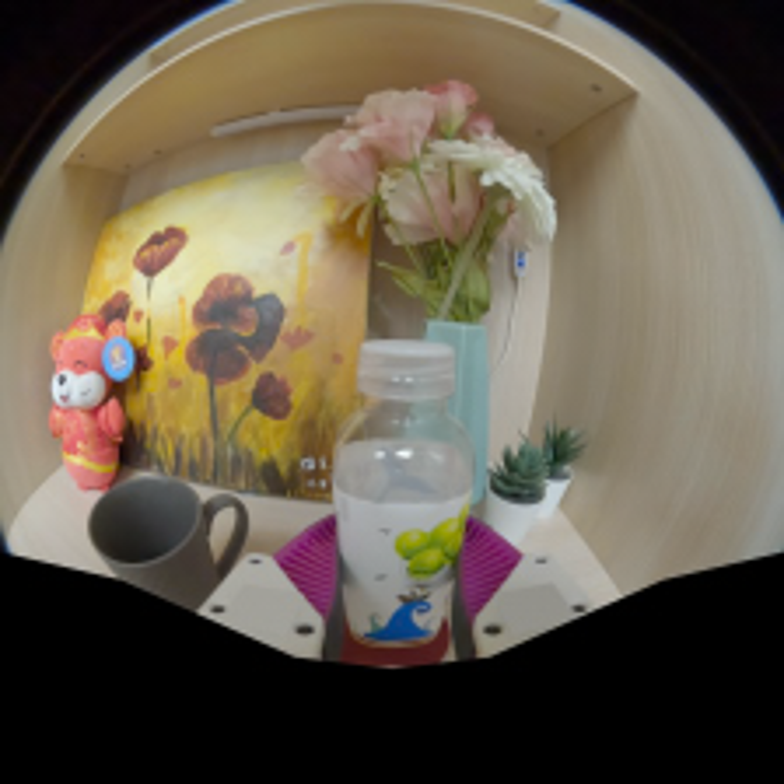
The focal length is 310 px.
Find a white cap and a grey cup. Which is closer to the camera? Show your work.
White cap: at (386, 369), depth ≈ 10.4 cm
Grey cup: at (152, 533), depth ≈ 15.2 cm
Compare the depths: 10.4 < 15.2
Closer to the camera: white cap
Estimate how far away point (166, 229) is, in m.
0.278
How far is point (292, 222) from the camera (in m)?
0.288
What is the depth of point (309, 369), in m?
0.299
